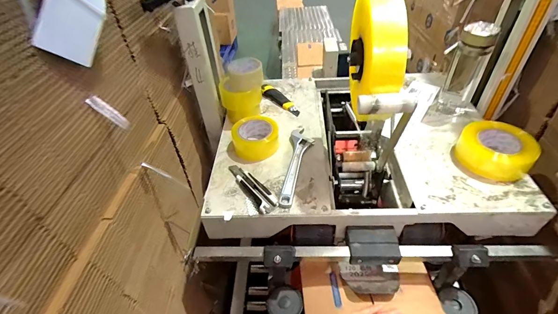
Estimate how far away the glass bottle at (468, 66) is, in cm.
73.9
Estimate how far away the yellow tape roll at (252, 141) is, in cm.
73.2
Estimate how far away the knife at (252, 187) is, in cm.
63.8
